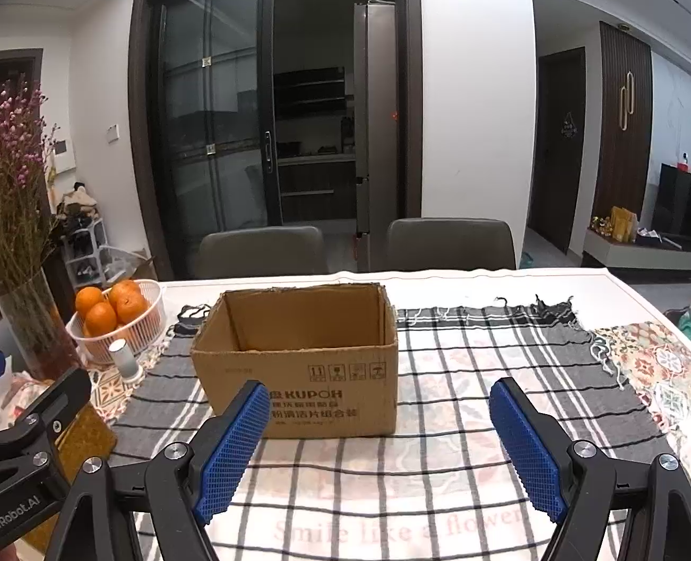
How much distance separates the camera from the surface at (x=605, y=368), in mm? 424 millimetres.
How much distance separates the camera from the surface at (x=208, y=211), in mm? 1744 millimetres.
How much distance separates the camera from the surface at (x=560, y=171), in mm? 2691 millimetres.
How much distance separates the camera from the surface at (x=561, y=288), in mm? 693 millimetres.
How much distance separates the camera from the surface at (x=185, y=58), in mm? 1332 millimetres.
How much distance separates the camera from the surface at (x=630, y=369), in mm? 409 millimetres.
